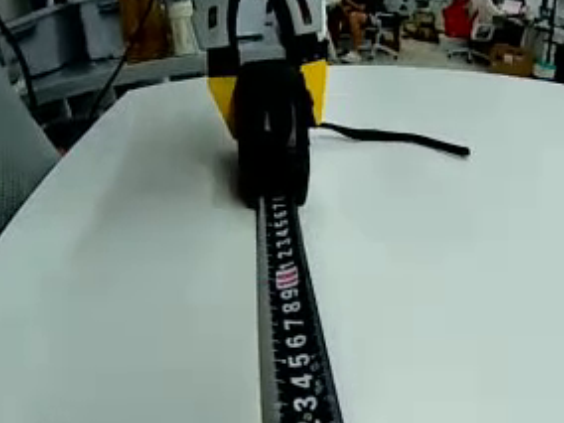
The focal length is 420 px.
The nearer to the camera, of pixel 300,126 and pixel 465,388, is pixel 465,388.
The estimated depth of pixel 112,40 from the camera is 121.0cm.
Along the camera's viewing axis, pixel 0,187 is 32.1cm out.
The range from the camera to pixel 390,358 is 15.9cm.
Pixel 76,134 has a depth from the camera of 141.6cm.
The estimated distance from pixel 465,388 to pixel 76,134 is 156.7cm.
